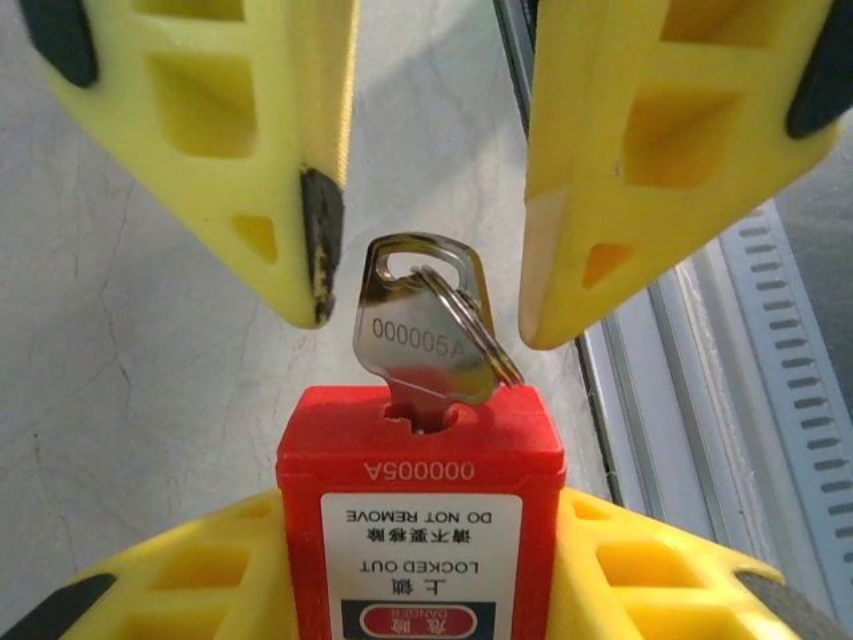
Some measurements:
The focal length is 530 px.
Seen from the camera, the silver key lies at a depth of seven centimetres.
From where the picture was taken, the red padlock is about seven centimetres away.
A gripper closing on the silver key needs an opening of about two centimetres.
